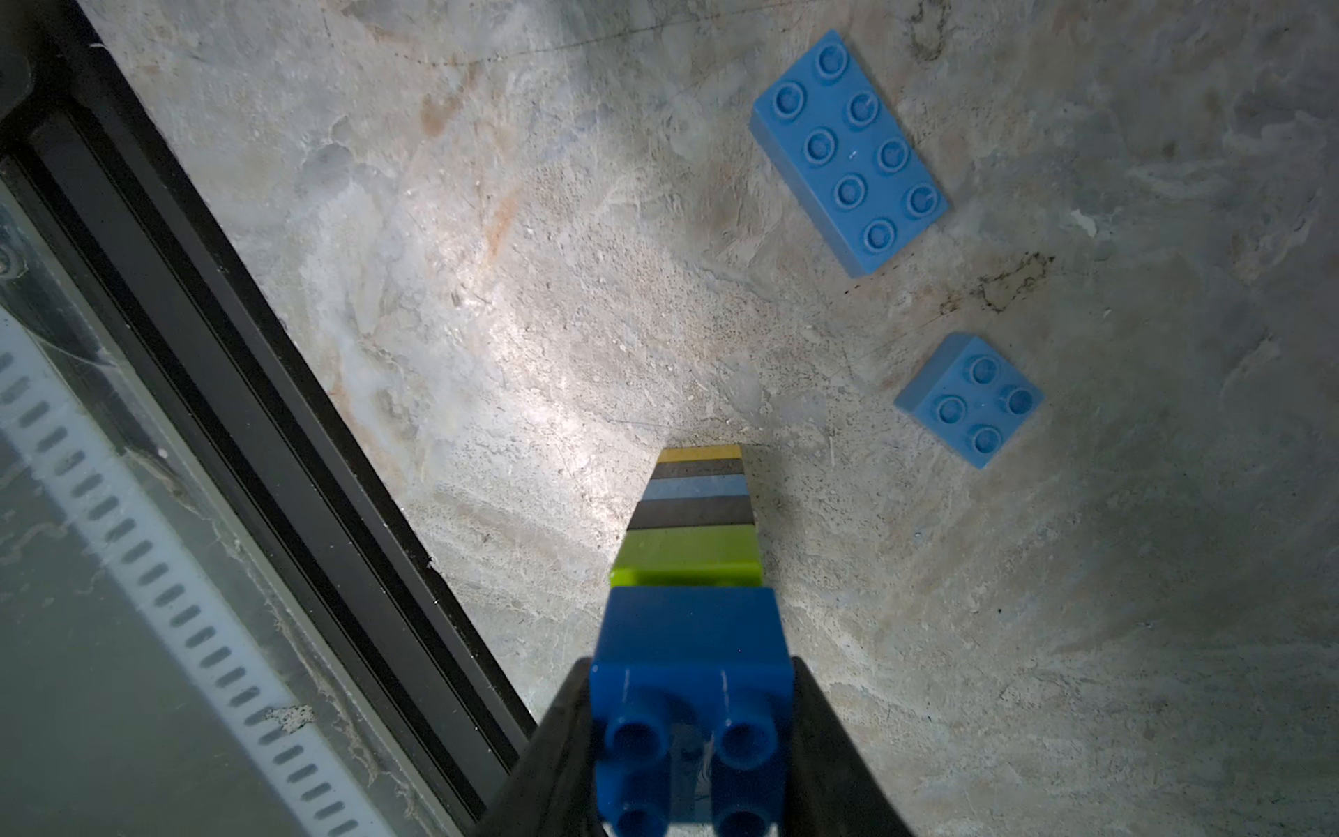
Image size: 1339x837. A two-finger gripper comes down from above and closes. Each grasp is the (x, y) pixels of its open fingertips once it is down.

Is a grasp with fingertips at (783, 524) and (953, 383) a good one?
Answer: No

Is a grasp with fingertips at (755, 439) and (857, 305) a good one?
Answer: No

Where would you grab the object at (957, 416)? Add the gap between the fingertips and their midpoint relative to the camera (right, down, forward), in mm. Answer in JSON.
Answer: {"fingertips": [[901, 350], [1015, 443]], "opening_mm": 56, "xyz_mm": [104, -5, 176]}

